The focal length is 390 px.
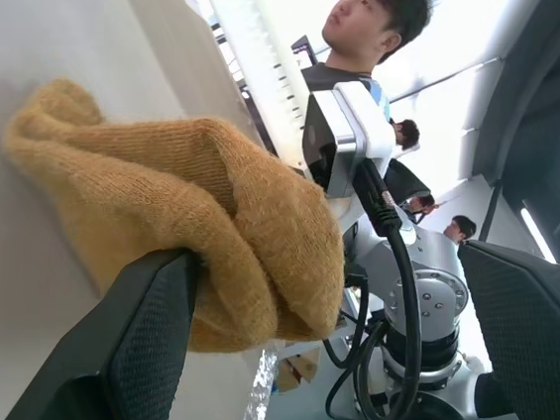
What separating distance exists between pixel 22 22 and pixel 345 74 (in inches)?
33.73

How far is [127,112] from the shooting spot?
9.30 inches

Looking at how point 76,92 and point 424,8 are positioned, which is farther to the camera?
point 424,8

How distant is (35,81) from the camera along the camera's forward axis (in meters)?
0.167

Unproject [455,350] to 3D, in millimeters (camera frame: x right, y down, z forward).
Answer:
(133, 107, 287)

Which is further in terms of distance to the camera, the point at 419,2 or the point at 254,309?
the point at 419,2

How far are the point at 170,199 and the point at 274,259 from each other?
2.9 centimetres

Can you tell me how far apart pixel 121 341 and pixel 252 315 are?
40mm

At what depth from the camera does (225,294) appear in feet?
0.307

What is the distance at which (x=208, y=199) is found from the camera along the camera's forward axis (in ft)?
0.298

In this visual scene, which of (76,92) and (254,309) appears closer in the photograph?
(254,309)

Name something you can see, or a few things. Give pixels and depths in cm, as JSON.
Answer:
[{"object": "person", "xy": [374, 23], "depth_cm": 91.9}, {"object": "sock", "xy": [226, 231], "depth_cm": 9.0}]

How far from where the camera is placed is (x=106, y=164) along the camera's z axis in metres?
0.103

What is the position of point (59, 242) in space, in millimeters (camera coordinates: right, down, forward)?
(-76, 11, 135)

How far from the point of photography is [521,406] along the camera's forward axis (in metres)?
0.070

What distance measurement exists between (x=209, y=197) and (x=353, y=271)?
16.2 cm

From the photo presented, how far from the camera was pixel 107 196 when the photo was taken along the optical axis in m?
0.097

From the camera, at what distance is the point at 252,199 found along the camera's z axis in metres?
0.098
